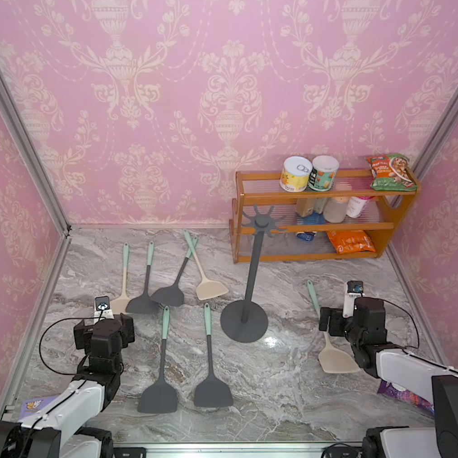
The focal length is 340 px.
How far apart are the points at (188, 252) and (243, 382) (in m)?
0.46
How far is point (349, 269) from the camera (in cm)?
110.8
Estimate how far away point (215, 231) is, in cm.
121.6
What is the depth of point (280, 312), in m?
1.01
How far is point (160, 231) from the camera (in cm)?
121.6
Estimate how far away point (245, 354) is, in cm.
92.1
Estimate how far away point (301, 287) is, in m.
1.06
